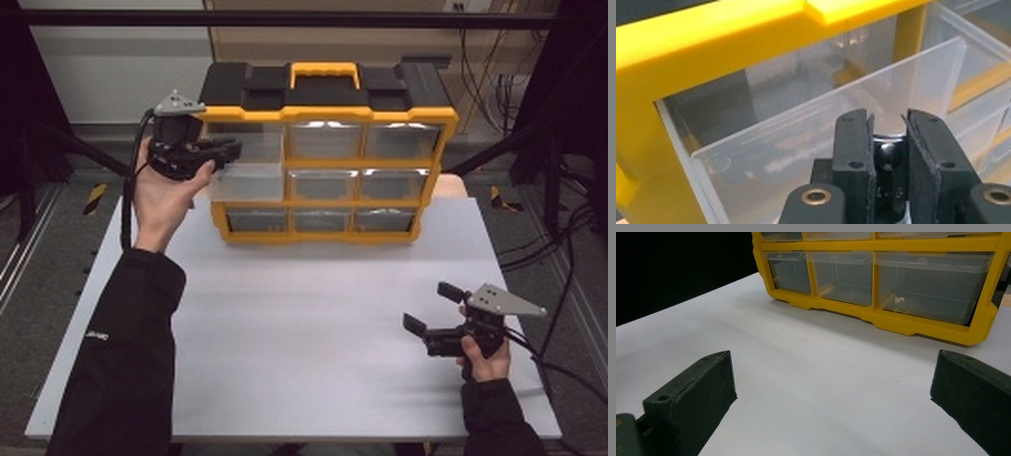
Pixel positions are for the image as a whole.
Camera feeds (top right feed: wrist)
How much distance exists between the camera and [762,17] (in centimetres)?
11.5

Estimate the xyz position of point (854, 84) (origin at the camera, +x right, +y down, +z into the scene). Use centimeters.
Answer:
(1.4, -1.0, 12.1)

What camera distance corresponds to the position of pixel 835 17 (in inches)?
5.10

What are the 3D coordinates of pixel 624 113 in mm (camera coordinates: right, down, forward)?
(-53, 1, 108)

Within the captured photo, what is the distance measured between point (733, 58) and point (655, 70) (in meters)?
0.022

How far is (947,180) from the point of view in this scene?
0.073 meters

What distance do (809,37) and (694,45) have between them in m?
0.039

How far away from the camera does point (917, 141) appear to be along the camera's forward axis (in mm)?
87

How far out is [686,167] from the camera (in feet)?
0.335

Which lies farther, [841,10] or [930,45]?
[930,45]

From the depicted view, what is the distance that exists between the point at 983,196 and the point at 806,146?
0.239 feet

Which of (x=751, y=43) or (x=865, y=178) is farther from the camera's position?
(x=751, y=43)

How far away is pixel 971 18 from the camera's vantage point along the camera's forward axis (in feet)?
0.648

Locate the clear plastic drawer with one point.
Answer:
(963, 120)

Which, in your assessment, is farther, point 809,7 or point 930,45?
point 930,45

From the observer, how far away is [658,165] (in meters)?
0.124

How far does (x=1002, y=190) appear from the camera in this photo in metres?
0.068

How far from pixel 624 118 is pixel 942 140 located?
89 millimetres
